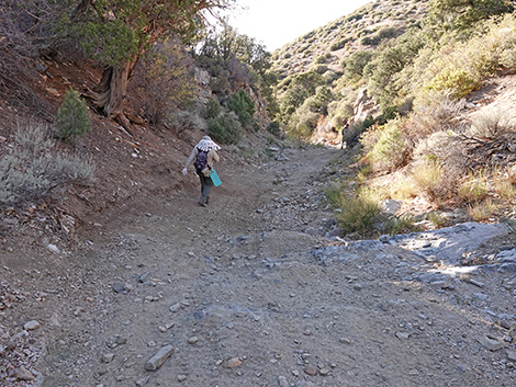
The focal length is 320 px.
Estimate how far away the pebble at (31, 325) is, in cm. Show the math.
Edge pixels: (23, 327), (39, 323)
Physical size ~ 13.4 cm
Size in pixels = sqrt((39 - 23)**2 + (327 - 323)**2) = 16 px
Depth = focal length * physical size / size in pixels = 320 * 13.4 / 16 = 268.0 cm
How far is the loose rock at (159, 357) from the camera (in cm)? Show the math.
Edge pixels: (147, 370), (172, 345)
Physical size ~ 25.7 cm
Size in pixels = sqrt((172 - 147)**2 + (370 - 345)**2) = 35 px
Depth = focal length * physical size / size in pixels = 320 * 25.7 / 35 = 235.0 cm
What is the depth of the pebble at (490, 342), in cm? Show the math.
Edge pixels: (477, 339), (502, 348)
Physical size ~ 20.6 cm
Size in pixels = sqrt((502 - 477)**2 + (348 - 339)**2) = 27 px
Depth = focal length * physical size / size in pixels = 320 * 20.6 / 27 = 244.1 cm
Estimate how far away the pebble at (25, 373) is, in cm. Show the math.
Edge pixels: (16, 376), (34, 376)
Physical size ~ 11.7 cm
Size in pixels = 34 - 16 = 18 px
Depth = focal length * physical size / size in pixels = 320 * 11.7 / 18 = 208.0 cm
